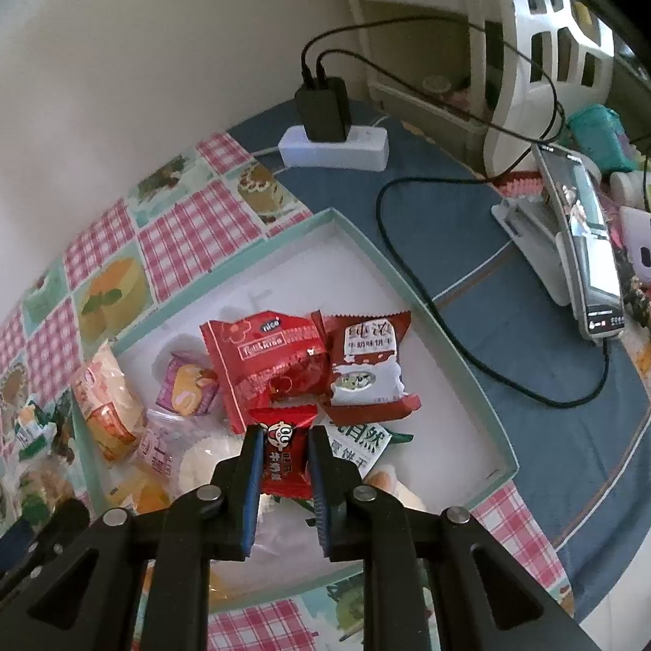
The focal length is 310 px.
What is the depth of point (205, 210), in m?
0.309
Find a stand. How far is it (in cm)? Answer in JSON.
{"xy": [535, 249], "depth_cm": 18.6}
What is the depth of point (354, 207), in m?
0.257
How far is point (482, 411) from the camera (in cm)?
15.7
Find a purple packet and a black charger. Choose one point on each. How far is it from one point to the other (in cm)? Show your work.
Purple packet: at (188, 386), depth ≈ 19.9 cm
Black charger: at (324, 110), depth ≈ 21.9 cm
Offset in the image plane ≈ 26.8 cm
Depth offset = 21.9 - 19.9 = 2.0 cm
Straight-line distance = sqrt(offset in the image plane^2 + depth offset^2) = sqrt(26.8^2 + 2.0^2) = 26.9 cm
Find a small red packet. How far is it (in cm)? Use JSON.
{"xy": [286, 461], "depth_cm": 11.7}
